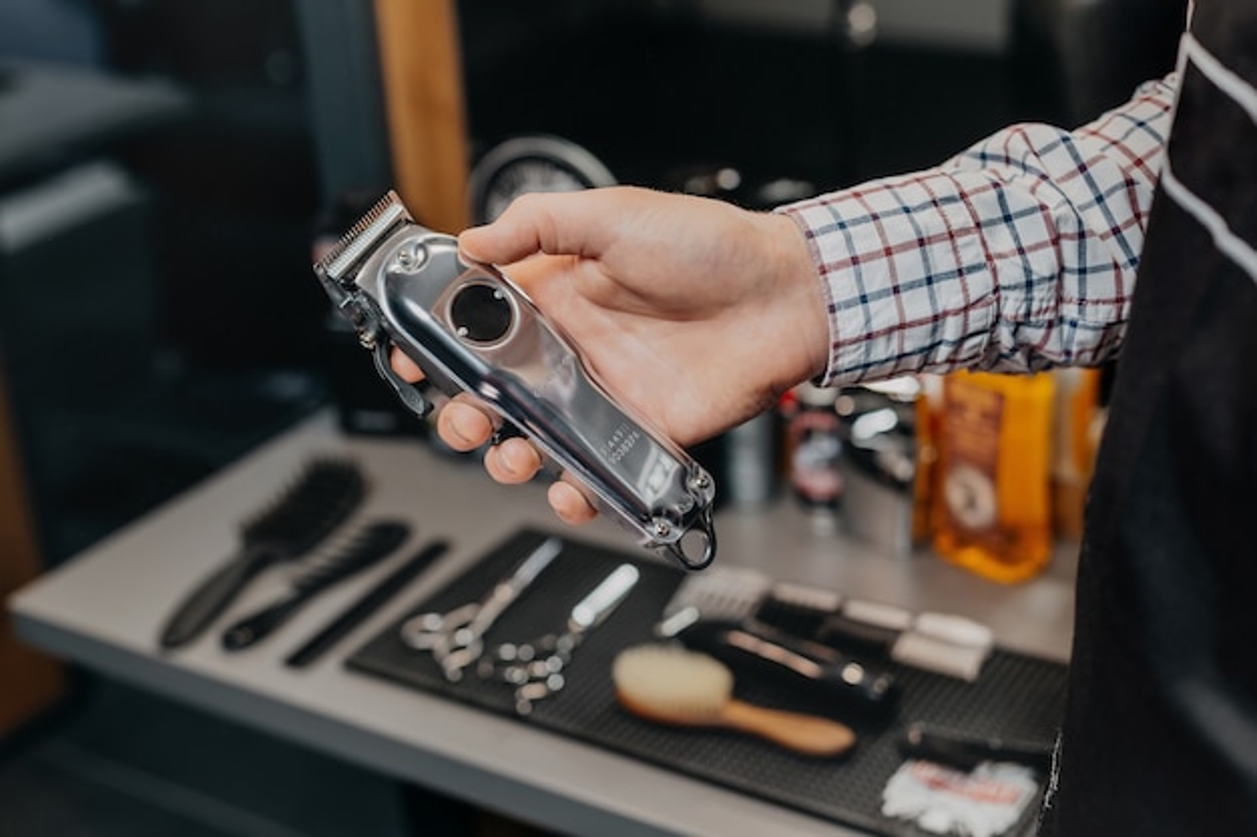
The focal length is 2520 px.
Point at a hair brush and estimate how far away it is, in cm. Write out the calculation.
Pixel: (713, 701)
Edges: (613, 665), (850, 747)
Size in pixels = sqrt((850 - 613)^2 + (747 - 665)^2) = 251 px
Actual size: about 15.7 cm
Depth = focal length * actual size / size in pixels = 2520 * 15.7 / 251 = 157.6 cm
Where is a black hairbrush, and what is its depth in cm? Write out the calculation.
Pixel: (272, 540)
Edges: (161, 643), (356, 466)
Size in pixels = sqrt((356 - 161)^2 + (643 - 466)^2) = 263 px
Actual size: about 19.2 cm
Depth = focal length * actual size / size in pixels = 2520 * 19.2 / 263 = 184.0 cm
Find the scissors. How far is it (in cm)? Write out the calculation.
Pixel: (557, 647)
Edges: (509, 683), (637, 571)
Size in pixels = sqrt((637 - 509)^2 + (683 - 571)^2) = 170 px
Actual size: about 11.3 cm
Depth = focal length * actual size / size in pixels = 2520 * 11.3 / 170 = 167.5 cm
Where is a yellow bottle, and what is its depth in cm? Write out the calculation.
Pixel: (994, 474)
Edges: (994, 579), (996, 374)
Size in pixels = sqrt((996 - 994)^2 + (579 - 374)^2) = 205 px
Actual size: about 14.1 cm
Depth = focal length * actual size / size in pixels = 2520 * 14.1 / 205 = 173.3 cm
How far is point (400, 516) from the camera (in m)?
1.890
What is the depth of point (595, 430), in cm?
131.2
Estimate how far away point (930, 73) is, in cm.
174.7
